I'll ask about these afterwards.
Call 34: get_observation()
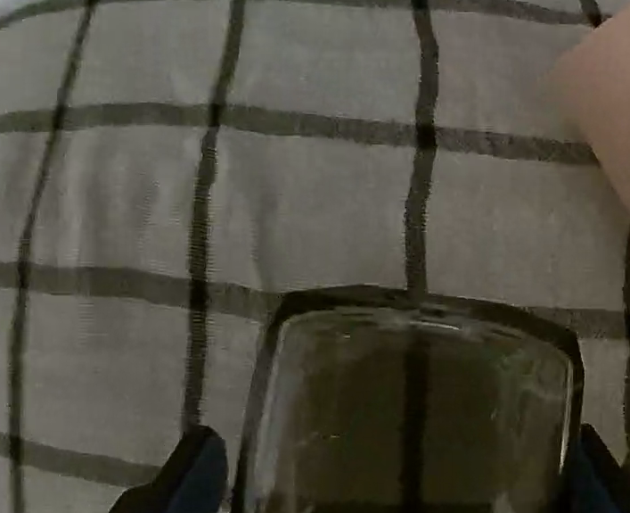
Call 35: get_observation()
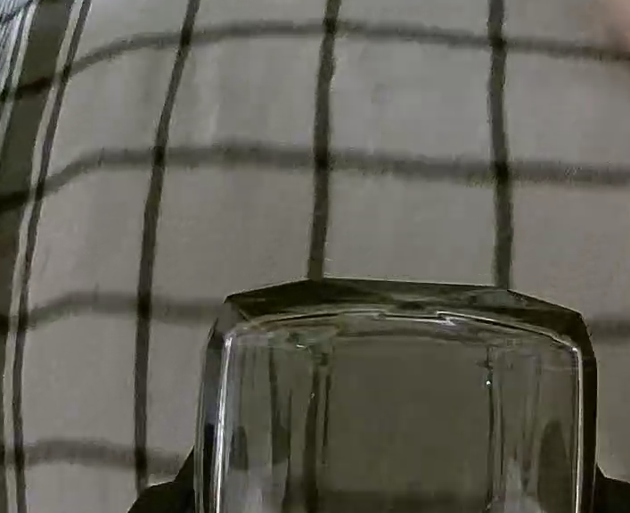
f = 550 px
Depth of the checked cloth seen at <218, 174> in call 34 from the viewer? I'd estimate 153 millimetres.
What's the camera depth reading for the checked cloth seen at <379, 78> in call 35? 182 millimetres, roughly.
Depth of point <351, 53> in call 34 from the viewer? Approximately 158 millimetres.
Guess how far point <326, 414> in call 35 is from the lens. Point <326, 414> in call 35 sits about 83 millimetres away.
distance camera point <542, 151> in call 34 Looks like 144 millimetres.
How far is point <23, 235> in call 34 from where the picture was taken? Its depth is about 157 millimetres.
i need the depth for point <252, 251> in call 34 Roughly 147 millimetres from the viewpoint.
